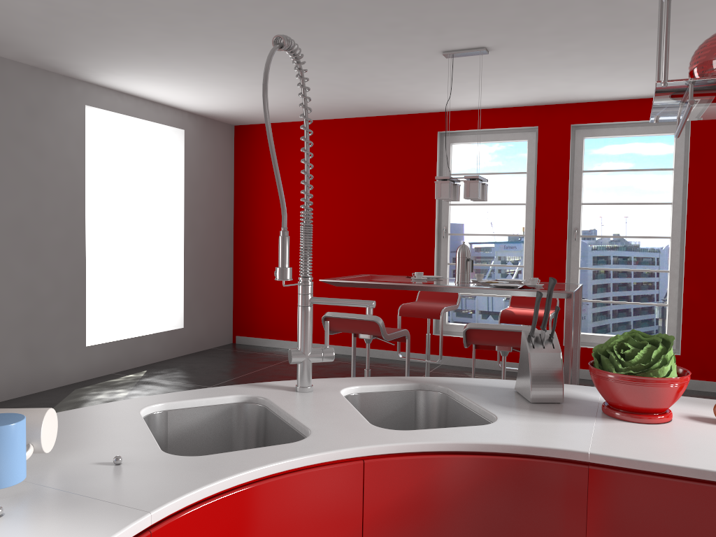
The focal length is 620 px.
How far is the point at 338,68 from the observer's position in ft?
15.7

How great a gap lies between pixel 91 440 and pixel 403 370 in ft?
16.3

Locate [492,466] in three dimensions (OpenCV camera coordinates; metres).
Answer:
(0.28, 0.41, 1.29)

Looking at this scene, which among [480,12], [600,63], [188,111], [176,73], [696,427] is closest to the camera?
[696,427]

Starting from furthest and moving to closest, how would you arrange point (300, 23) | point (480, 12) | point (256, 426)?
point (300, 23), point (480, 12), point (256, 426)

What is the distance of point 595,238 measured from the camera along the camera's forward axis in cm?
591

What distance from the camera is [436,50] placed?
4285mm

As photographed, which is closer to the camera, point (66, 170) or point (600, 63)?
point (600, 63)

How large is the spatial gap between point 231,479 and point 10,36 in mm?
4165

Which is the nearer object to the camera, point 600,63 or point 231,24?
point 231,24

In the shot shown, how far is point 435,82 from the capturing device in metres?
5.15

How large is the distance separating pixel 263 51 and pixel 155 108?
2.21 metres

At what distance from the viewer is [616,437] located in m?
1.34

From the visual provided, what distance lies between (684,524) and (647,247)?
5047 millimetres

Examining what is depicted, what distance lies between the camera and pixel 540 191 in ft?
19.6

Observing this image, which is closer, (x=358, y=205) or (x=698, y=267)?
(x=698, y=267)

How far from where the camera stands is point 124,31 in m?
3.99

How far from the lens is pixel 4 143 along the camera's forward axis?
4.68 metres

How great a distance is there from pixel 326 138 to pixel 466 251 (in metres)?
3.11

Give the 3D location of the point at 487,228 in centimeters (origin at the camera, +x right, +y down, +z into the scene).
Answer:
(132, -40, 632)

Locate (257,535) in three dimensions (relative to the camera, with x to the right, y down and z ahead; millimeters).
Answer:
(-184, 488, 1135)

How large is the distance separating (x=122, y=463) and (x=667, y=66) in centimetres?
131

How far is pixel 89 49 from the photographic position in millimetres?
4399
